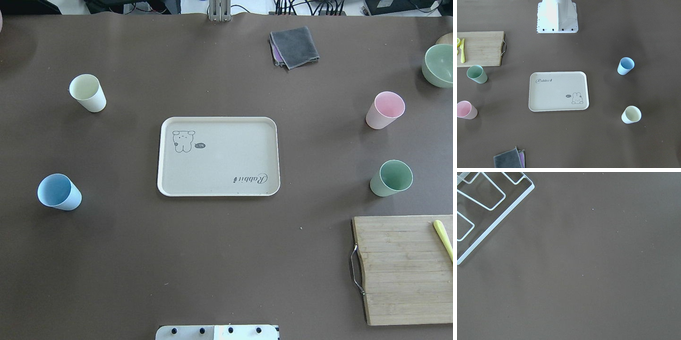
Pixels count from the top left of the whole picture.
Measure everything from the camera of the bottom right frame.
Question: From the viewpoint of this shot, is point [667, 276] under 18 centimetres away? Write 1 for yes and 0 for no.
Answer: 0

Question: Tell me the distance from the viewpoint to point [635, 263]. Roughly is fine. Say it as you would aloud.
Answer: Thirty-nine centimetres.

Question: What's the camera depth reading for point [559, 328]? Roughly is fine. Say it as you would aloud.
Answer: Thirty-nine centimetres.

Question: From this vantage point, how far off is point [469, 309]? Roughly is fine. Say it as you would aloud.
Answer: Forty-one centimetres.

Question: Camera distance of point [620, 313]? Roughly is fine. Say it as you would aloud.
Answer: Thirty-eight centimetres.

Question: I want to know how far point [612, 205] is from the camera. Roughly is fine. Say it as you would aloud.
Answer: Forty-one centimetres.

Question: What's the range from the camera to point [656, 172]? Roughly is fine. Say it as you would aloud.
Answer: Forty-one centimetres.

Question: dist point [667, 276] to point [635, 263]? Roughly is fine. Say it as you would aloud.
Answer: Six centimetres.

